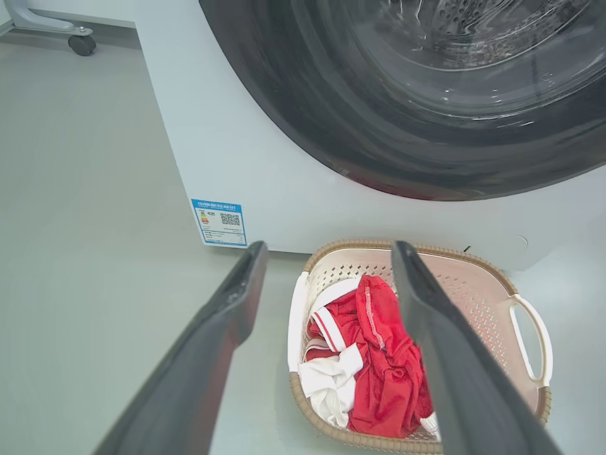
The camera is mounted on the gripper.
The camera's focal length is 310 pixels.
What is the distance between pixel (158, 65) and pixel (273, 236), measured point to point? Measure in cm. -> 28.9
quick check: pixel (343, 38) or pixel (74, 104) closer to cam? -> pixel (343, 38)
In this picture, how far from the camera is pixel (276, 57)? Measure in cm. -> 27.5
